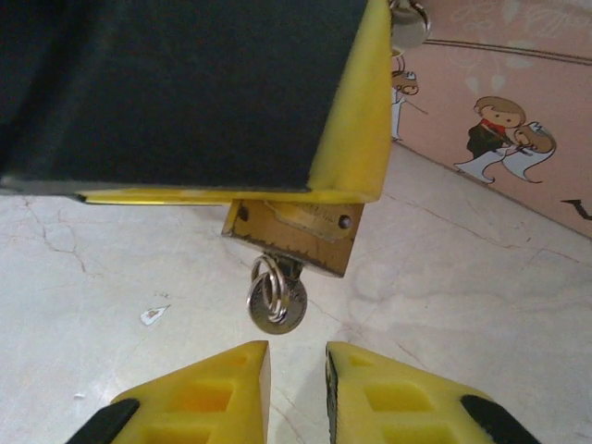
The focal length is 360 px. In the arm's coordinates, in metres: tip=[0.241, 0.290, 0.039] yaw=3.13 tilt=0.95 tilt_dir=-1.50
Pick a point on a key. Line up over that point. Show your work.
Key: at (285, 313)
Spot straight below the gripper: (308, 371)
Offset right in the image: about -0.001 m
Offset up in the image: about 0.009 m
Image right, in the arm's axes = (cos(yaw), sin(yaw)) = (cos(3.13), sin(3.13)) = (-1.000, 0.012)
Image up, in the arm's axes = (-sin(yaw), cos(yaw)) = (-0.012, -1.000)
Move = offset right * image right + offset up * image up = -0.001 * (-1.000, 0.012) + 0.009 * (-0.012, -1.000) = (0.001, -0.009) m
New position = tip + move = (0.241, 0.290) + (0.001, -0.009) = (0.242, 0.281) m
Distance to move = sqrt(0.001^2 + (-0.009)^2) = 0.009 m
Lined up to begin with (within 0.02 m)? 0.009 < 0.02, so yes
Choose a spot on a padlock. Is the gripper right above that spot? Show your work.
Padlock: at (294, 237)
Spot straight below the gripper: (308, 371)
Offset right in the image: about 0.004 m
Offset up in the image: about 0.021 m
Image right, in the arm's axes = (cos(yaw), sin(yaw)) = (cos(3.13), sin(3.13)) = (-1.000, 0.012)
Image up, in the arm's axes = (-sin(yaw), cos(yaw)) = (-0.012, -1.000)
Move = offset right * image right + offset up * image up = 0.004 * (-1.000, 0.012) + 0.021 * (-0.012, -1.000) = (-0.004, -0.021) m
New position = tip + move = (0.241, 0.290) + (-0.004, -0.021) = (0.237, 0.269) m
Distance to move = sqrt((-0.004)^2 + (-0.021)^2) = 0.021 m
Lined up (within 0.02 m)? 0.021 >= 0.02, so no
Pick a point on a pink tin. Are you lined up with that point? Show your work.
Pink tin: at (500, 83)
Spot straight below the gripper: (308, 371)
Offset right in the image: about 0.059 m
Offset up in the image: about 0.066 m
Image right, in the arm's axes = (cos(yaw), sin(yaw)) = (cos(3.13), sin(3.13)) = (-1.000, 0.012)
Image up, in the arm's axes = (-sin(yaw), cos(yaw)) = (-0.012, -1.000)
Move = offset right * image right + offset up * image up = 0.059 * (-1.000, 0.012) + 0.066 * (-0.012, -1.000) = (-0.060, -0.065) m
New position = tip + move = (0.241, 0.290) + (-0.060, -0.065) = (0.181, 0.225) m
Distance to move = sqrt((-0.060)^2 + (-0.065)^2) = 0.088 m
Lined up (within 0.02 m)? 0.088 >= 0.02, so no
